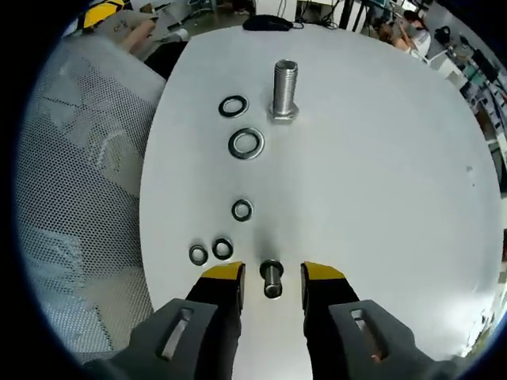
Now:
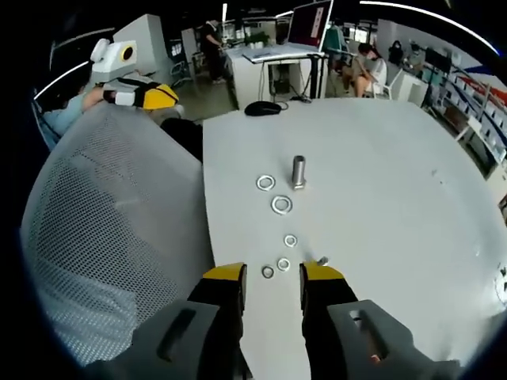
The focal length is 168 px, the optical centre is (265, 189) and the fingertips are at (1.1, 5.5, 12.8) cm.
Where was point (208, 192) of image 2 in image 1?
[158, 118]
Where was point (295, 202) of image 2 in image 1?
[270, 142]
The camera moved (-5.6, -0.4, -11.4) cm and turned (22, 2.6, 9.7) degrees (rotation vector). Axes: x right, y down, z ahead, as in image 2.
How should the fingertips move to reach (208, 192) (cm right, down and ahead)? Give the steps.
Match in image 1: (158, 118)
Lens distortion: too large to triangulate
Depth ≈ 31.4 cm
Right of the camera ≈ -11.0 cm
Down from the camera ≈ 0.6 cm
From the fingertips = (right, down, depth) - fingertips = (-11.0, 0.6, 31.4) - (1.1, 5.5, 12.8) = (-12.1, -4.9, 18.6) cm
Would closing now pinch that exact spot? no
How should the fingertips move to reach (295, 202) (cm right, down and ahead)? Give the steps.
Match in image 1: (270, 142)
Lens distortion: small
Corrected for the turn = (270, 142) rotated by (-22, -2.6, -9.7) degrees = (260, 208)
Parallax in x = 260 - 295 = -35 px
Pixels from centre = 260 - 265 = -5 px
Depth = (focal length · move right - pixels from centre · move ahead) / parallax = (168 · (-5.6) - (-5) · (-11.4)) / (-35) = (-940.8 - 57) / (-35) = -997.8 / (-35) = 28.5 cm
Right of the camera = (x - centre x) · depth / focal length = (295 - 265) · 28.5 / 168 = 5.1 cm
Down from the camera = (y - centre y) · depth / focal length = (202 - 189) · 28.5 / 168 = 2.2 cm
From the fingertips = (right, down, depth) - fingertips = (5.1, 2.2, 28.5) - (1.1, 5.5, 12.8) = (4.0, -3.3, 15.7) cm
Would closing now pinch that exact spot? no
